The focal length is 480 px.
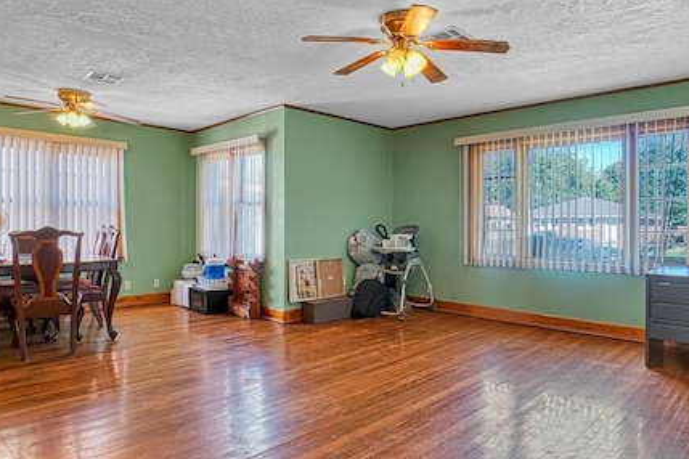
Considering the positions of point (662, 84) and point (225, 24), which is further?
point (662, 84)

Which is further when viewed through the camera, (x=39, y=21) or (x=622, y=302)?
(x=622, y=302)

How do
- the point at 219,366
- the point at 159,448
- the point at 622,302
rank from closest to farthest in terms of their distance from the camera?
the point at 159,448 < the point at 219,366 < the point at 622,302

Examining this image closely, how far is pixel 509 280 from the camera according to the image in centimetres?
570

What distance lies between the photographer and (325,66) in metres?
4.22

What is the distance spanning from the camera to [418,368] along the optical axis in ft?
12.7

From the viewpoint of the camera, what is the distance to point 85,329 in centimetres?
533

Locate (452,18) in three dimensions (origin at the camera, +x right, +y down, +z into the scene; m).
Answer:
(0.72, -1.41, 3.12)

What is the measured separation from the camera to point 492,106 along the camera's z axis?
18.5ft

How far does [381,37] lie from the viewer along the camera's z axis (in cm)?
345

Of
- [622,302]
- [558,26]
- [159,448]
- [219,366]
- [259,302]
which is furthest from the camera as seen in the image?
[259,302]

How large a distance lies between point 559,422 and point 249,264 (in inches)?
166

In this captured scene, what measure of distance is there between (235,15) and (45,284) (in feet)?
9.44

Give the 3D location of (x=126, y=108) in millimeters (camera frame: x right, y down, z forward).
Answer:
(-2637, -1475, 5914)

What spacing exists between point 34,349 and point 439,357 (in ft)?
12.0

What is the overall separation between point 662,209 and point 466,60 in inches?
97.5

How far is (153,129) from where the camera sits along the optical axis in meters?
7.03

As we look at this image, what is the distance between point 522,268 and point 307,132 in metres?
3.08

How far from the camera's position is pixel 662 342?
3986 mm

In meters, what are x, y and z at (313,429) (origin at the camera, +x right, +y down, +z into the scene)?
(-0.17, 1.14, 2.75)

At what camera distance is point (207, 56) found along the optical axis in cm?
401

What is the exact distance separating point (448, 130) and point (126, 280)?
489 centimetres
